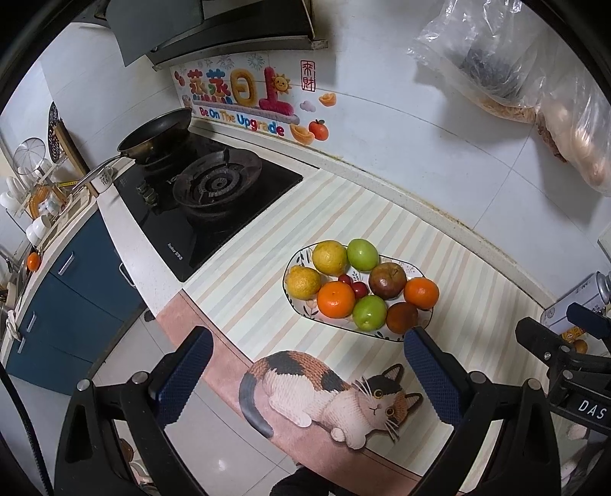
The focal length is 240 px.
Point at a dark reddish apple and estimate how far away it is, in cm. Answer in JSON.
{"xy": [387, 277], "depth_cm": 37.3}
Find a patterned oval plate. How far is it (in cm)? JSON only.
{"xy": [306, 309], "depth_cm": 39.8}
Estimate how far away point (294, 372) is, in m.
0.35
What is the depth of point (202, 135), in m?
0.80
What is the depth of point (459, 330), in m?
0.37
